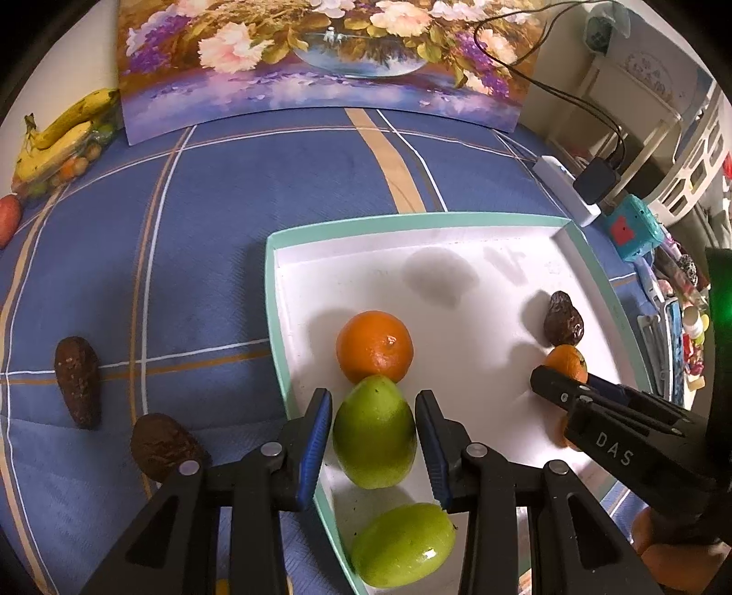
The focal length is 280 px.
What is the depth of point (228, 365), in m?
0.141
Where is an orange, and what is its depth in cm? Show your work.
Location: (374, 346)
Opposite edges: (335, 347), (413, 346)
Apparent size = √((413 − 335)² + (347 − 346)²) = 78 px
True size ≈ 3.7 cm
Distance from the camera = focal length × true size ÷ apparent size = 280 × 3.7 ÷ 78 = 13.3 cm
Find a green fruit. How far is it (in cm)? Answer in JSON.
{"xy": [373, 430], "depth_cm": 9.8}
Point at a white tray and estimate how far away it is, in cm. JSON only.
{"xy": [271, 293], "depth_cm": 13.3}
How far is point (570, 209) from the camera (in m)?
0.294
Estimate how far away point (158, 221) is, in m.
0.165
